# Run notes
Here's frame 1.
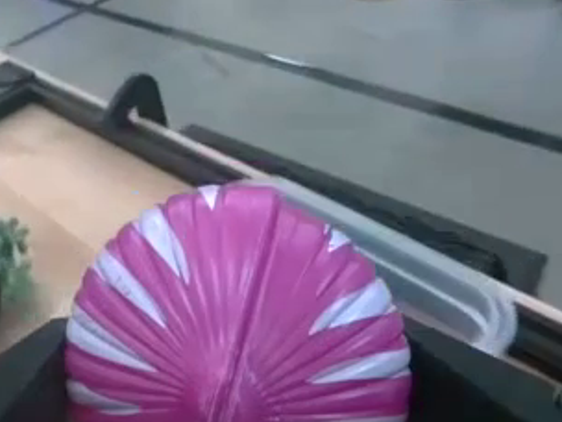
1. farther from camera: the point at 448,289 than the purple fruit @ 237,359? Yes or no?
Yes
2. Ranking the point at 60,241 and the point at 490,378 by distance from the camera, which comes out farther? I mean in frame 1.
point at 60,241
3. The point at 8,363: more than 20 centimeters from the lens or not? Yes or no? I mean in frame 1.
No
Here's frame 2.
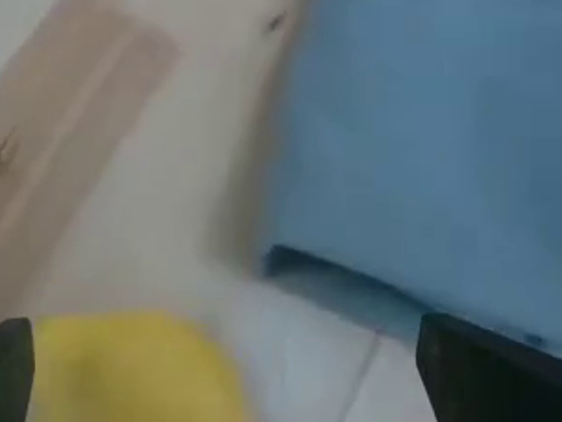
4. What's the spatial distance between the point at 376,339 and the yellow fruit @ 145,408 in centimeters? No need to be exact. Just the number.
7
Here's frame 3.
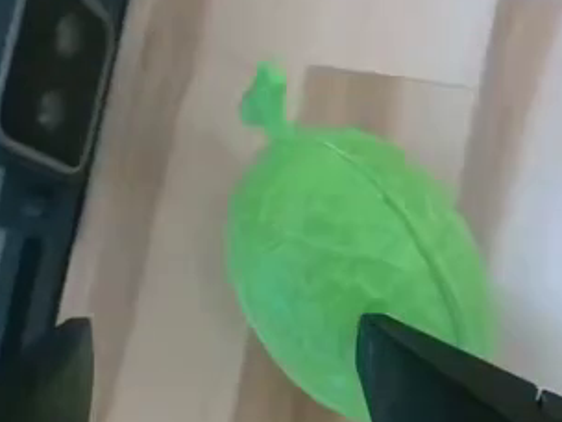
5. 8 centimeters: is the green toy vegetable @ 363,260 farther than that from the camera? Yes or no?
Yes
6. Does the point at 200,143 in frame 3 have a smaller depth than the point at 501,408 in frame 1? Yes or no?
No
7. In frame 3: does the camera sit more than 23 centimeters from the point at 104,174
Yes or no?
No
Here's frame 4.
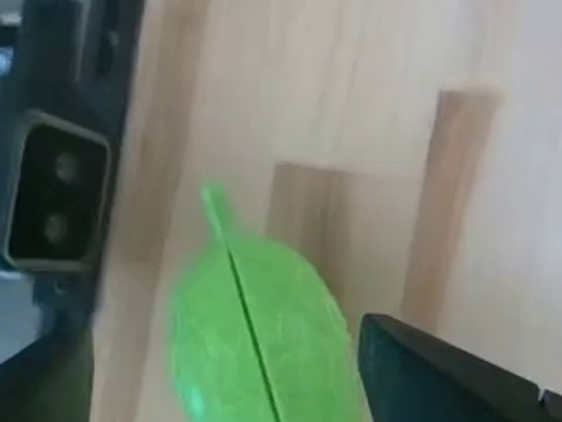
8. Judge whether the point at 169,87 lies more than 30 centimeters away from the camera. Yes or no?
No
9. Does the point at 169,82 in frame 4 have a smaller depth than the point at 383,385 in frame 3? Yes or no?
No
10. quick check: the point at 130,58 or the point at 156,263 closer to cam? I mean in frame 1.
point at 156,263
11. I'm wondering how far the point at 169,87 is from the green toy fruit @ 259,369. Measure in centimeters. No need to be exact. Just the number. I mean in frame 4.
10
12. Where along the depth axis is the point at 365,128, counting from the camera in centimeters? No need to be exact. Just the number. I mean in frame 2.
17
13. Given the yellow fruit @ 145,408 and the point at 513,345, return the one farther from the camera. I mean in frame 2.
yellow fruit @ 145,408
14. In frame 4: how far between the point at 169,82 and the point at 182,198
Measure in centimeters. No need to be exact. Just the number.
4
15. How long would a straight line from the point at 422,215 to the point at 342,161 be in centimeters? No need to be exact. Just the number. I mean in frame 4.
3
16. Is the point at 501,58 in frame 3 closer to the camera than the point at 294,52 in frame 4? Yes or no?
Yes
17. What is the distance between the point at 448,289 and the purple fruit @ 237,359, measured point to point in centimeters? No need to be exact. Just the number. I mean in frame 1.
24
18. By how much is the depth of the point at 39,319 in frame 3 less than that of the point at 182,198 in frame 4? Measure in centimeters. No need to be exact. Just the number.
4
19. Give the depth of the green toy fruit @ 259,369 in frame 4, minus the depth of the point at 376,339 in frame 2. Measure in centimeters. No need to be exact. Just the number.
-4
